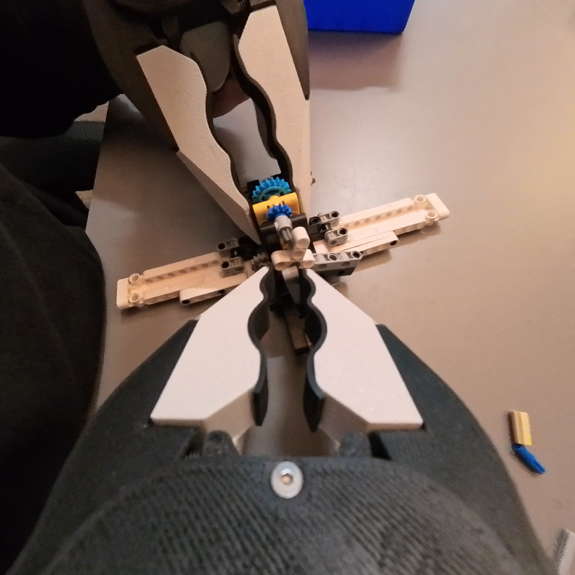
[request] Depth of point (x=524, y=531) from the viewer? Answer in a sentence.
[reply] Point (x=524, y=531) sits about 4.6 centimeters away.
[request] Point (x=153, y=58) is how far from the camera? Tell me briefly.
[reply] Roughly 12.6 centimeters.
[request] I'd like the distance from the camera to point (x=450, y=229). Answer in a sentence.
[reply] It's about 19.6 centimeters away.
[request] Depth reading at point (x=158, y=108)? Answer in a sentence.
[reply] Its depth is about 13.1 centimeters.
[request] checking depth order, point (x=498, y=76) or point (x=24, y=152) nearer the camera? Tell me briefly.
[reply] Point (x=498, y=76), it seems.
